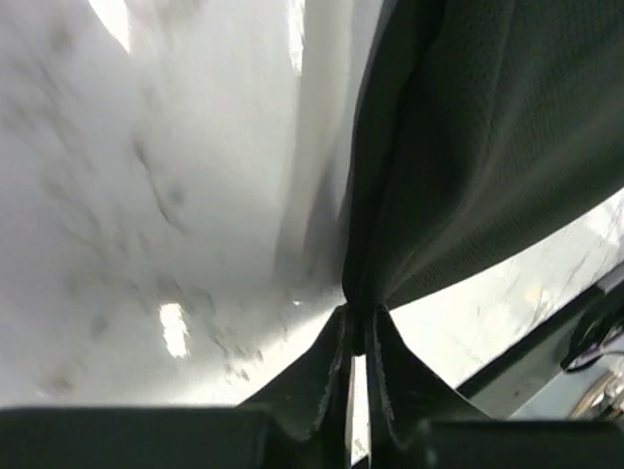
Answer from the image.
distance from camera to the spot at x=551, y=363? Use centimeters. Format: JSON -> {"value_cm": 43.2}
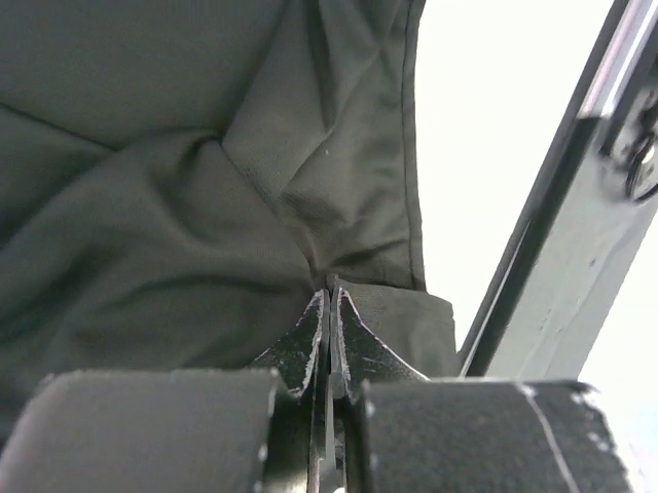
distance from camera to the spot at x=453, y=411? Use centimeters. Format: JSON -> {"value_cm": 3.2}
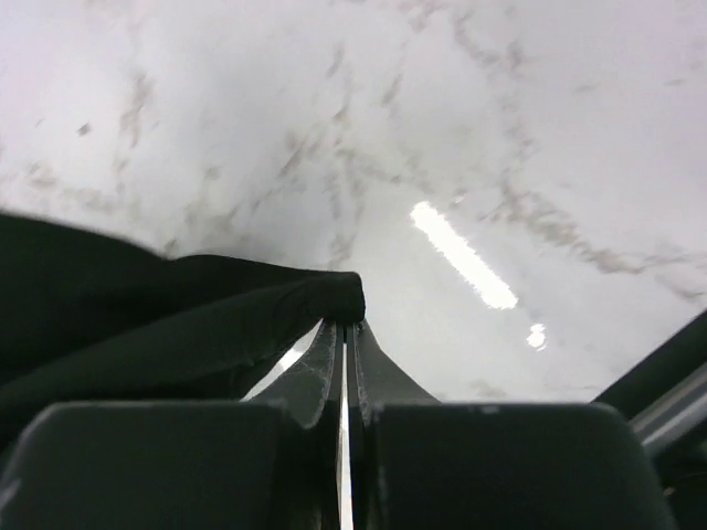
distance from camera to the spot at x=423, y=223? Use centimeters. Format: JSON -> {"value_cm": 23.7}
